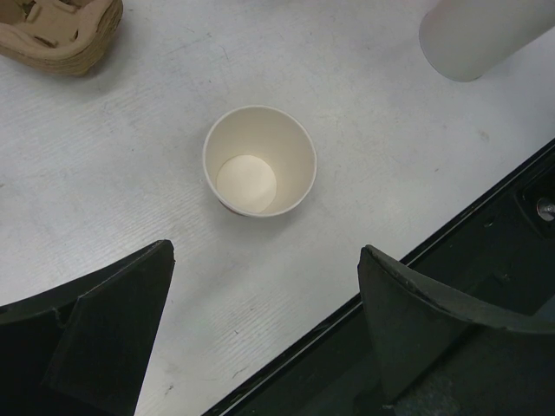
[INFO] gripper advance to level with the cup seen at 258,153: 182 millimetres
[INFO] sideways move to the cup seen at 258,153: 15 millimetres left
